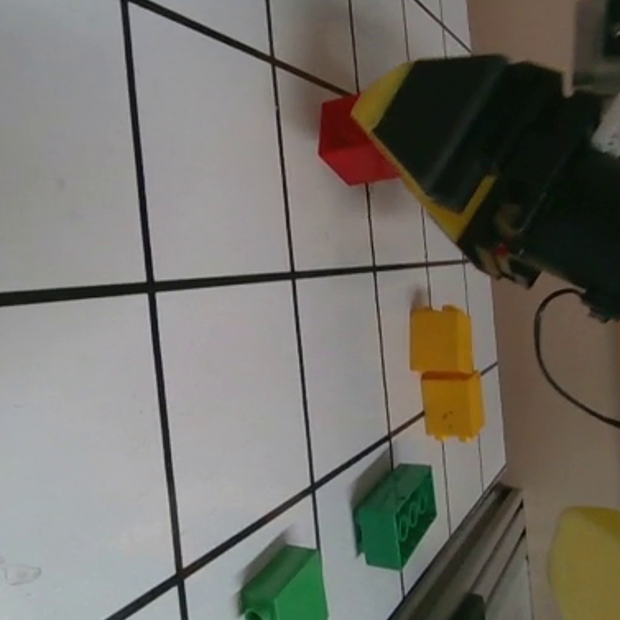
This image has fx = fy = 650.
Must the green lego near (283, 601) travel right to line up horizontally with the gripper, which stays where it is? Reply YES or NO. -> NO
Moving left or right — which one takes the gripper toward the red lego near (346, 148)? -> right
In image coordinates, is the end effector's position right of the yellow brick near (454, 413)? Reply YES or NO. -> NO
Regarding the picture, is the green lego near (283, 601) down or up from the red lego near (346, 148)? -> down
To reach the green lego near (283, 601), which is stationary, would the yellow brick near (454, 413) move closer to the camera or farther from the camera? -> closer
